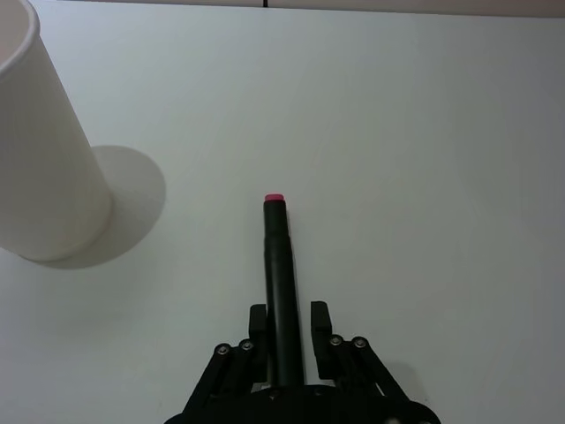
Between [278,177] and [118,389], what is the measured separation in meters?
0.152

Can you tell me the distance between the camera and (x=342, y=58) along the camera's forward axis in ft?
1.016

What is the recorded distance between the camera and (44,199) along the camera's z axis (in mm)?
158

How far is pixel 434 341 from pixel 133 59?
31.3 cm

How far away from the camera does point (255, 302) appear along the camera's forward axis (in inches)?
7.68

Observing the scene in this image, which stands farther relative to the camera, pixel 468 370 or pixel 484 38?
pixel 484 38

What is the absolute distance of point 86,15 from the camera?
0.330 meters

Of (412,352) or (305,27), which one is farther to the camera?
(305,27)

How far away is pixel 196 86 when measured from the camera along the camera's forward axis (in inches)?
11.14

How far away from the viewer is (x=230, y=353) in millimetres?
141

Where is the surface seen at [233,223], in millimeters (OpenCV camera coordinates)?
(-30, 7, 220)

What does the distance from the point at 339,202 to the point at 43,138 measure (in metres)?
0.165

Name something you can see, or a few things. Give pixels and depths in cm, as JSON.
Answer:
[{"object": "cup", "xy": [41, 169], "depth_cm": 14.6}]

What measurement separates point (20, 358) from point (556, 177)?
35.9cm

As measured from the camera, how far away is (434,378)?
0.597ft

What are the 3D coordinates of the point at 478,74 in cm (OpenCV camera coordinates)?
(17.5, -12.2, 30.4)

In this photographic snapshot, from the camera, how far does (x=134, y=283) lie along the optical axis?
0.198 meters

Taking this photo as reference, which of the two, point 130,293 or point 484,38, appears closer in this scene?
point 130,293
